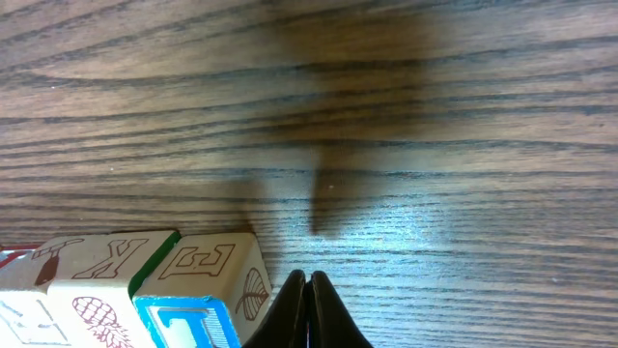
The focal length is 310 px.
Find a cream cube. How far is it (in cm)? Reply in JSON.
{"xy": [200, 299], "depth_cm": 8.6}
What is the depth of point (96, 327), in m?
0.100
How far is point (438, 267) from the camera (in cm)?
10.6
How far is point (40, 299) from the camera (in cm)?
9.9
